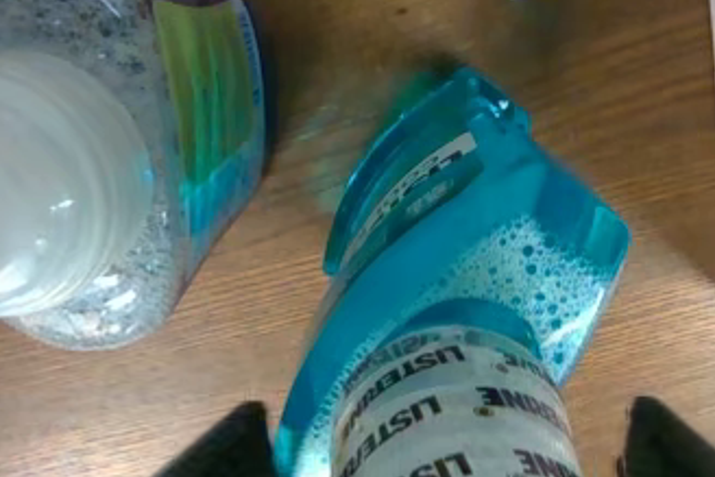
**Calculate the end-effector-frame translation, excluding approach, that aligns the gripper with the mouthwash bottle located at (480,242).**
Right by 0.2 in / up by 0.6 in.

**Along the gripper's forward direction, how far do the fingertips have left to the mouthwash bottle located at (480,242)?**
~1.0 in.

